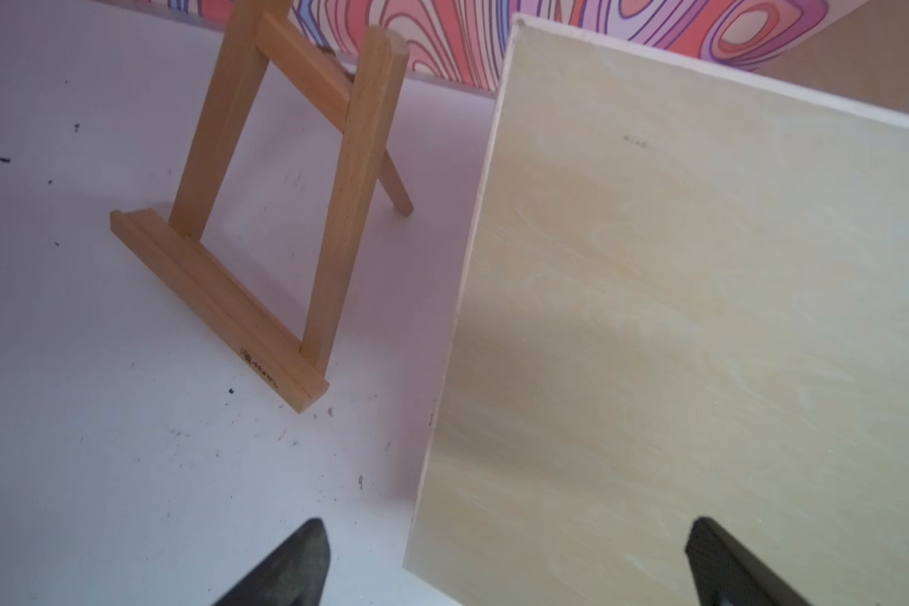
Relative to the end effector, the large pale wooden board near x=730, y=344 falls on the right.
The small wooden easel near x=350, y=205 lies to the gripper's left.
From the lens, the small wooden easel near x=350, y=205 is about 22.8 centimetres away.
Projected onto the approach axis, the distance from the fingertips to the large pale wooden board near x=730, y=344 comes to 6.0 centimetres.
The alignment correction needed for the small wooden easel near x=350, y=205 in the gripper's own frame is 9.3 centimetres left and 4.5 centimetres up.
